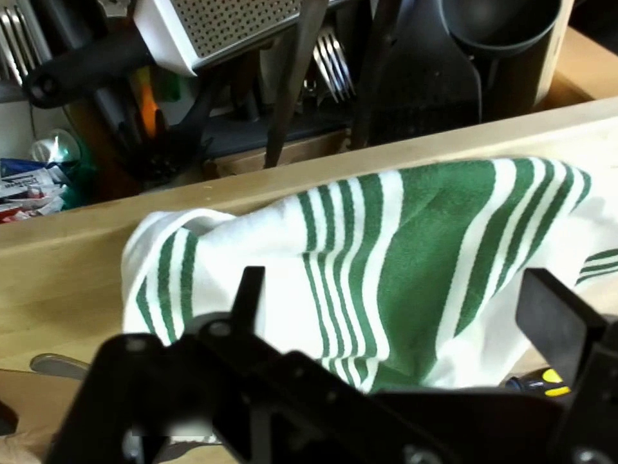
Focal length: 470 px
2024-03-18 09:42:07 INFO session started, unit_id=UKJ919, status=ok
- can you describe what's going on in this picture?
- a dark gripper is reaching in from the bottom of the frame, over a crumpled cloth. behind it is an open drawer or bin full of kitchen utensils, including forks and a metal grater. a few small packets are off to the left.
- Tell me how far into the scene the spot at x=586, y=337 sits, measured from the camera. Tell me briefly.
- Somewhere near 125mm.
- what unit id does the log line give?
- UKJ919
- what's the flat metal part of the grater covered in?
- lots of small holes
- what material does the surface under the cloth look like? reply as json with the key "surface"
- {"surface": "light wood"}
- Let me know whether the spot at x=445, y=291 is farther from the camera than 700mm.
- Nope.
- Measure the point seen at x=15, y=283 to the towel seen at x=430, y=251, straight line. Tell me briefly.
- Approximately 257mm.
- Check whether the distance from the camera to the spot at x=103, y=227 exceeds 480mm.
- Nope.
